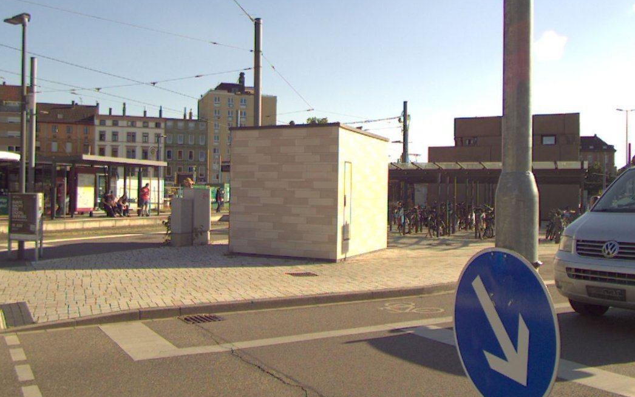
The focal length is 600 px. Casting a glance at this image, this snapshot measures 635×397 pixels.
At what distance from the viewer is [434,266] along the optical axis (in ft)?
37.0

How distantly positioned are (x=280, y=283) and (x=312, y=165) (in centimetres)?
442

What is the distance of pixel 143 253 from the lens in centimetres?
1221

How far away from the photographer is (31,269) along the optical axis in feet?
31.2

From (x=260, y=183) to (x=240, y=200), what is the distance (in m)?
0.63

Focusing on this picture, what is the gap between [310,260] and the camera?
40.3ft

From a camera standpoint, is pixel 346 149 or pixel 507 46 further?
pixel 346 149

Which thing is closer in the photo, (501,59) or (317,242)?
(501,59)

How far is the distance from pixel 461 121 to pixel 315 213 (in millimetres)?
38554

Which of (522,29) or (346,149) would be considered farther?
(346,149)

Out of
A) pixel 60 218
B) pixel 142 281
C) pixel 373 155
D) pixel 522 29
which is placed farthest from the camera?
pixel 60 218

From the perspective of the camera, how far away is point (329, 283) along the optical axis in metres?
8.99

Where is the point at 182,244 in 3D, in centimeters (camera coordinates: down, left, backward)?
(108, 326, -1413)

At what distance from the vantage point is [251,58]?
1989cm

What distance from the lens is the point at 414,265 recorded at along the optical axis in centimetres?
1138

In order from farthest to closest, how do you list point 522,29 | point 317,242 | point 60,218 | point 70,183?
point 70,183 → point 60,218 → point 317,242 → point 522,29

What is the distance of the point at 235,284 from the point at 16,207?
528 centimetres

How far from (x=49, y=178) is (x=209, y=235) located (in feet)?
44.5

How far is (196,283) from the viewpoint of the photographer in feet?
29.0

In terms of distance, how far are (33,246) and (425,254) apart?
26.9 ft

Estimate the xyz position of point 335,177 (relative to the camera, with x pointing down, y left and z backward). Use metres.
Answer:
(-0.43, -0.36, -12.89)

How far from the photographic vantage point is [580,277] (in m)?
7.29

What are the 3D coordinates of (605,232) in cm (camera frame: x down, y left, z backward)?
(37, -332, -725)
